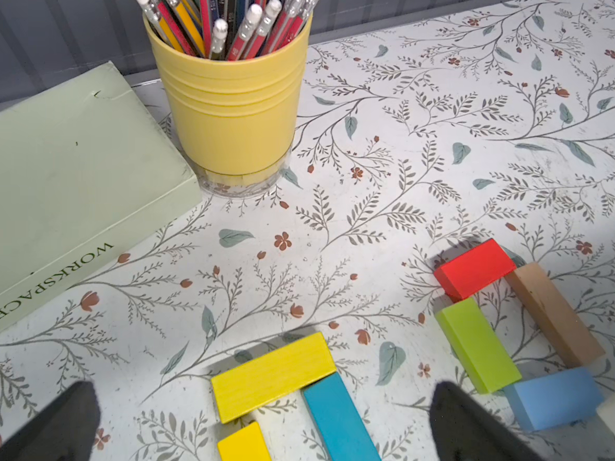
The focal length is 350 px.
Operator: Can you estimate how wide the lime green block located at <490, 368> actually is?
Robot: 3.4 centimetres
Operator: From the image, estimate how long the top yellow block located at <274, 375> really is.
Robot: 8.9 centimetres
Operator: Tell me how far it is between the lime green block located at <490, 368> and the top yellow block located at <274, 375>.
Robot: 16.0 centimetres
